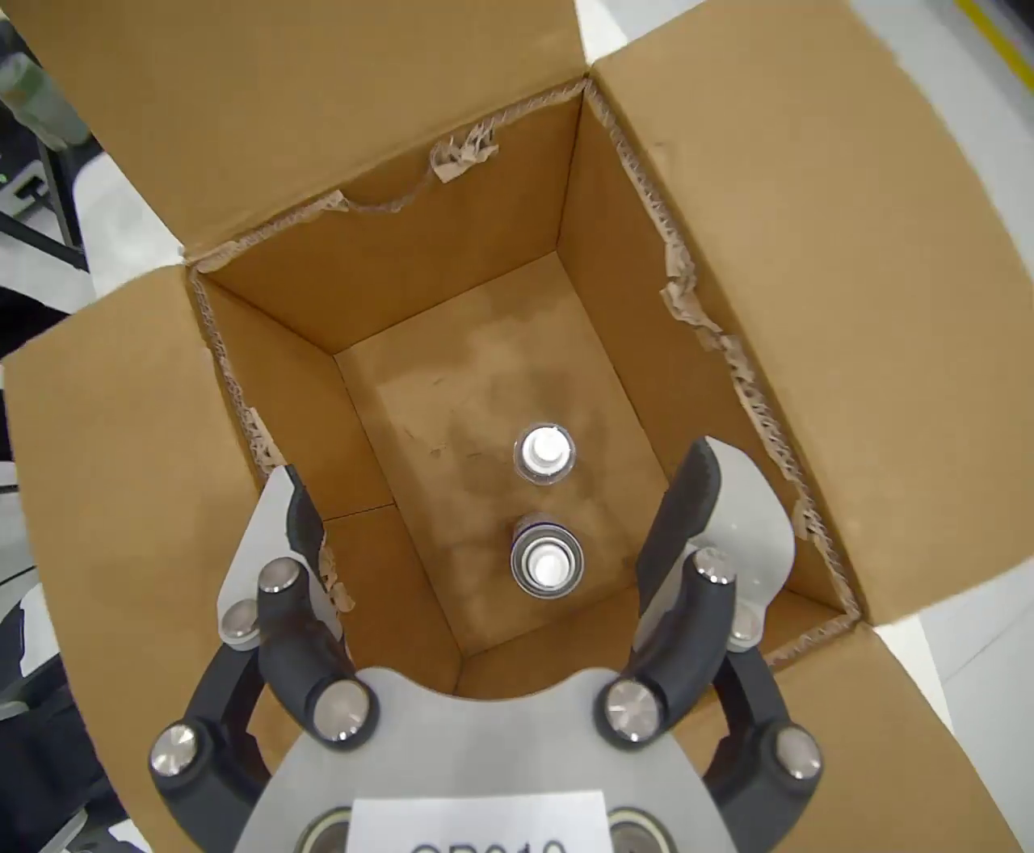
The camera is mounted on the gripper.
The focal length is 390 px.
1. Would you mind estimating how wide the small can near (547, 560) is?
4.2 cm
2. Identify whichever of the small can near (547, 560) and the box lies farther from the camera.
The small can
